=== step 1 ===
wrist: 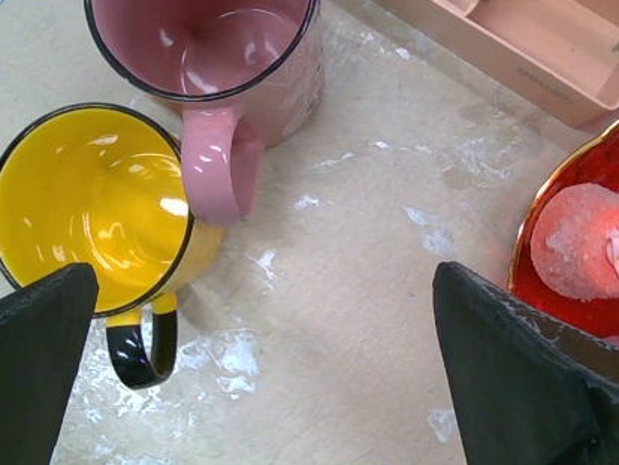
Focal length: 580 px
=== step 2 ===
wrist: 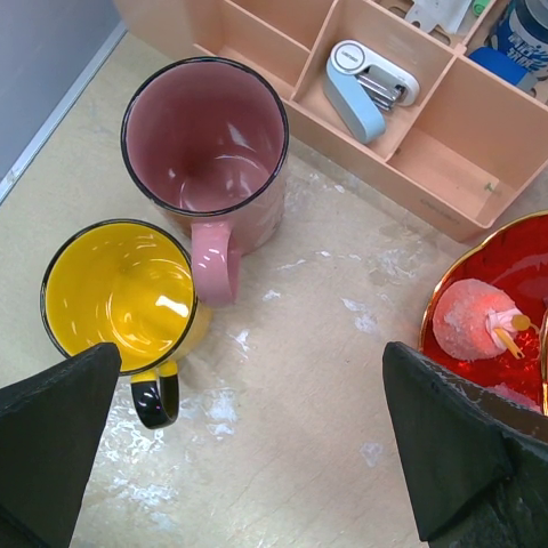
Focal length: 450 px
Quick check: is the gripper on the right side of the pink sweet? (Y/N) N
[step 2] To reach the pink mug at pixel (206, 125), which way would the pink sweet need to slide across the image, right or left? left
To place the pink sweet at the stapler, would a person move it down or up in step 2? up
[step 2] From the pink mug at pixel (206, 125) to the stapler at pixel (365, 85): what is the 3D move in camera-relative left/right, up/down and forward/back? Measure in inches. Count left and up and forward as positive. (-4.2, 1.4, 0.9)
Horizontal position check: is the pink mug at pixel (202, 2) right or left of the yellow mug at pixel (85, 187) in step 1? right
